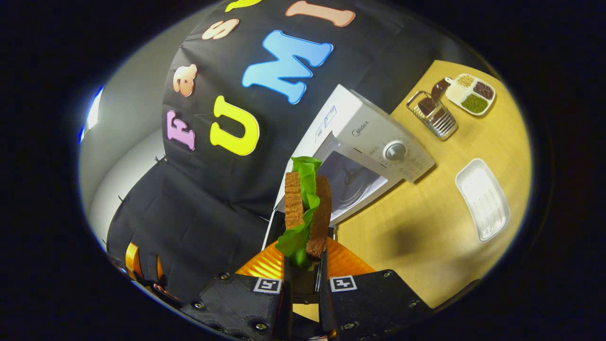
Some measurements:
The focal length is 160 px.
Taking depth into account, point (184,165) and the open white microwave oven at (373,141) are 118.6 centimetres apart.
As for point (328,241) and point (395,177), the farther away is point (395,177).
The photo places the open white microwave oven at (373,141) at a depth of 23.5 centimetres.
